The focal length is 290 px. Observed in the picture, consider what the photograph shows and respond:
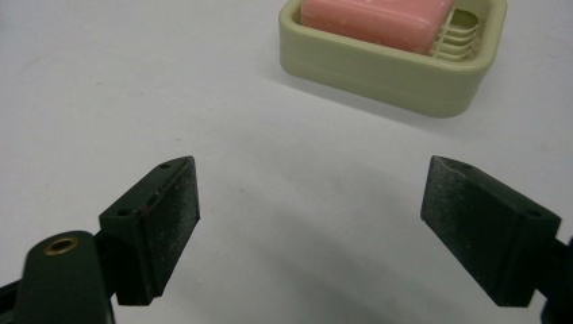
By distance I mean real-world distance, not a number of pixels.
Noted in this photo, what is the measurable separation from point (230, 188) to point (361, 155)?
7.2 centimetres

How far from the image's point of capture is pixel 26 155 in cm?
17.7

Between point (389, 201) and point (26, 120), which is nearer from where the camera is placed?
point (389, 201)

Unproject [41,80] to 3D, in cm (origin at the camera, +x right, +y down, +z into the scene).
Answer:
(-18.0, -6.0, 21.4)

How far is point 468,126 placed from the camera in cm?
16.4

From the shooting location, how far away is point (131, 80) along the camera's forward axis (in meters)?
0.21

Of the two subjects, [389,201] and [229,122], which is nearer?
[389,201]

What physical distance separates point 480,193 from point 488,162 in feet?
0.31

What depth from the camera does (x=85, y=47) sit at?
0.23 m

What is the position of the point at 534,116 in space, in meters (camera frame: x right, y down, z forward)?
(0.140, -0.025, 0.164)

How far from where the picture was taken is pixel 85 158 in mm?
173

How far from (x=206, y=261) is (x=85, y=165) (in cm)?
9.8

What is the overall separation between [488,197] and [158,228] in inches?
3.21

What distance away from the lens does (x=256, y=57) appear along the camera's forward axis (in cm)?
20.9

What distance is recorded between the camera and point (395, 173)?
15.2cm

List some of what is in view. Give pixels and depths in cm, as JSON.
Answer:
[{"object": "soap", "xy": [375, 16], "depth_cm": 15.6}]

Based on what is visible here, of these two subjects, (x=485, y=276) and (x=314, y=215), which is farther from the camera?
(x=314, y=215)

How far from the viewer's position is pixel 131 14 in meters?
0.25
